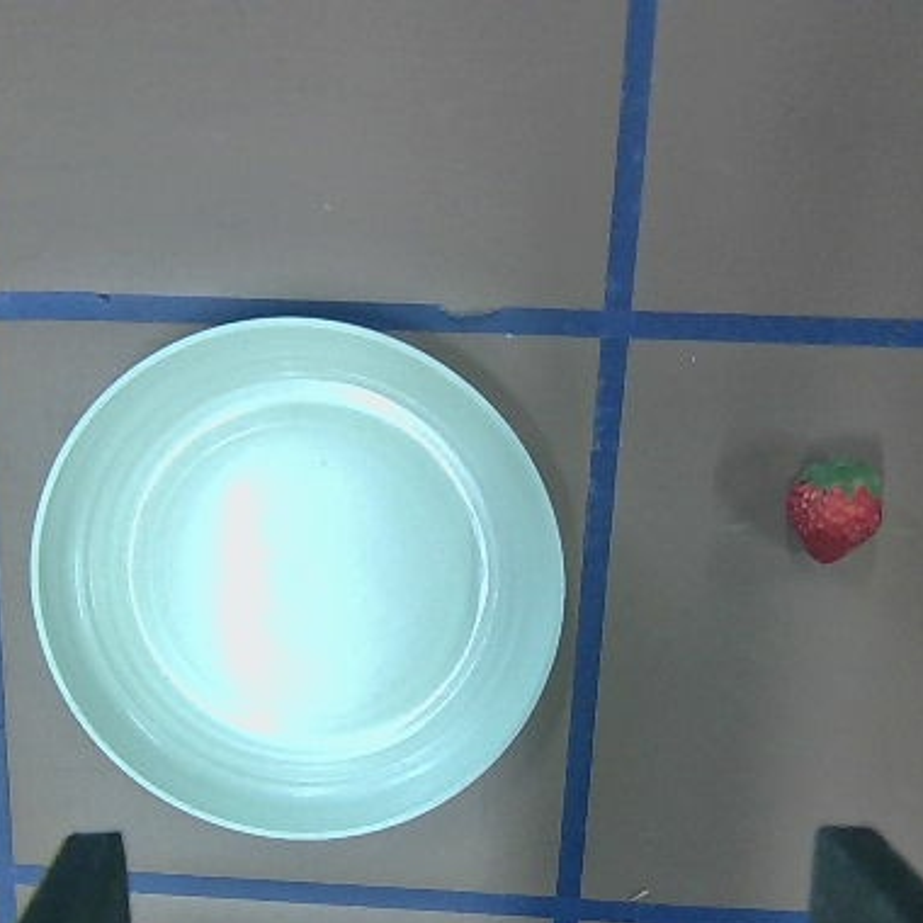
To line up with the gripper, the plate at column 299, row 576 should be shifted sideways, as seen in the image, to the right.
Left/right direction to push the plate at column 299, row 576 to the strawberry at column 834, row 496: right.
